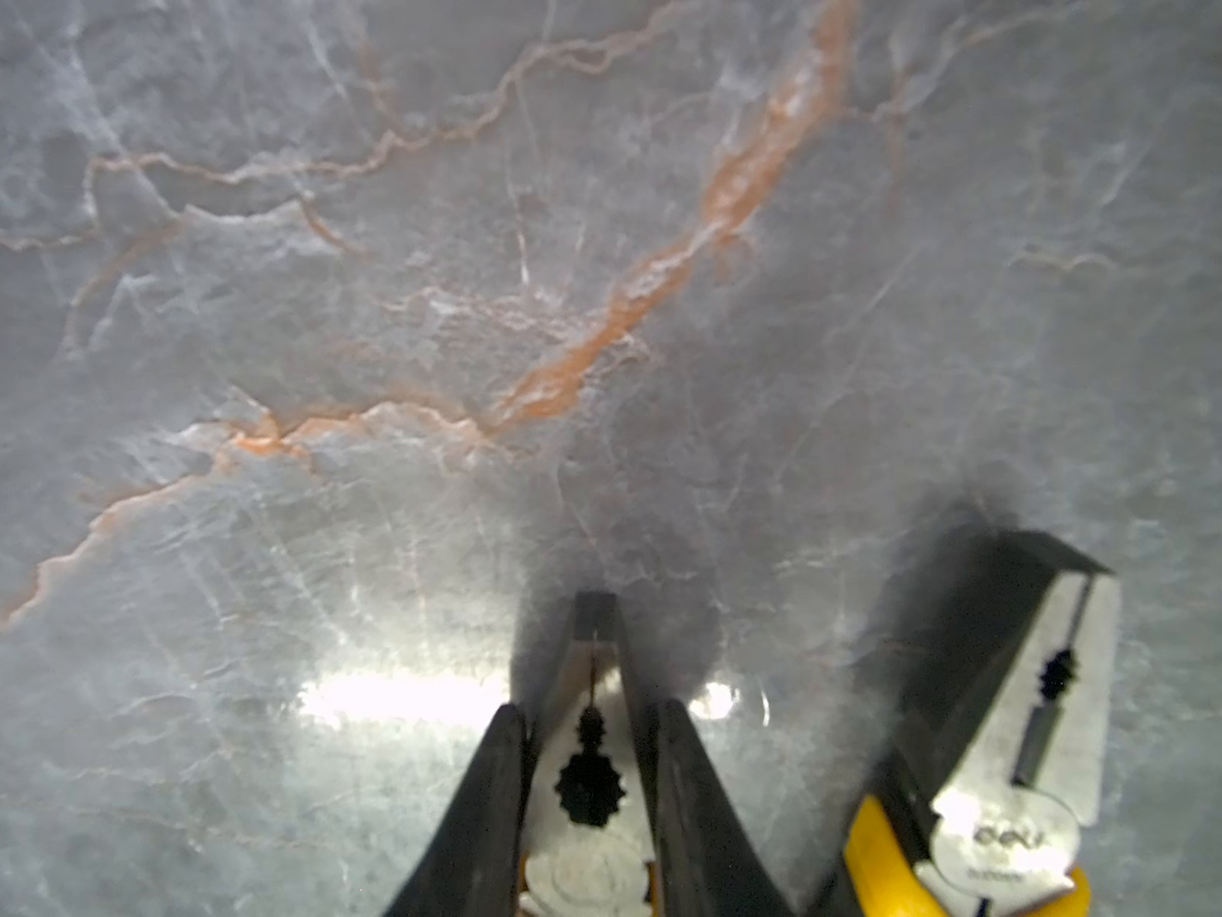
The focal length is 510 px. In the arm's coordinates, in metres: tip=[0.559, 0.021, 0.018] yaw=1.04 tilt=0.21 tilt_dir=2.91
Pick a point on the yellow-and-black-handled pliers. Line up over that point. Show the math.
Yellow-and-black-handled pliers: pixel (586, 763)
Where the gripper would land: (584, 738)
Offset right in the picture ≈ 0.001 m
Offset up in the picture ≈ 0.006 m, ignoring height (the point only appears below the landing spot because of the viewpoint)
Picture right, in the arm's axes = (cos(yaw), sin(yaw)) = (cos(1.04), sin(1.04)) = (0.506, 0.862)
Picture up, in the arm's axes = (-sin(yaw), cos(yaw)) = (-0.862, 0.506)
Move = offset right * picture right + offset up * picture up = 0.001 * (0.506, 0.862) + 0.006 * (-0.862, 0.506) = (-0.005, 0.004) m
New position = tip + move = (0.559, 0.021) + (-0.005, 0.004) = (0.554, 0.025) m
Length of the move = sqrt((-0.005)^2 + 0.004^2) = 0.006 m
Already lined up (within 0.02 m)? 0.006 < 0.02, so yes
